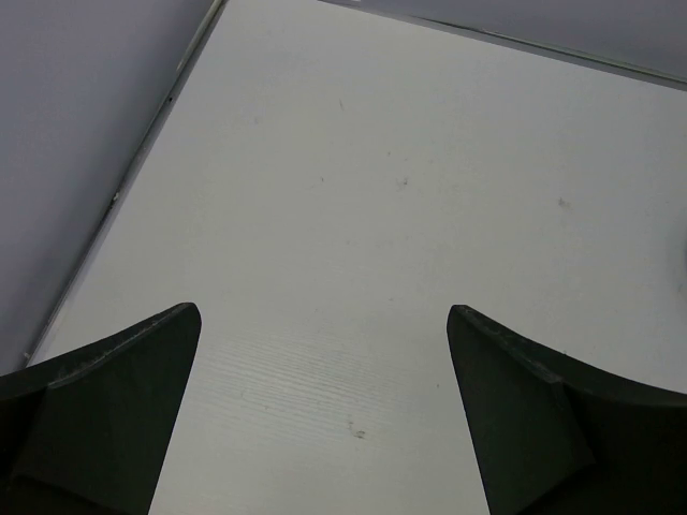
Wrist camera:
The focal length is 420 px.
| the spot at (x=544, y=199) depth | 0.478 m |
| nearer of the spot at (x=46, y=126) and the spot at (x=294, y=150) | the spot at (x=46, y=126) |
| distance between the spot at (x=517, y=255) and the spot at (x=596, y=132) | 0.230 m |
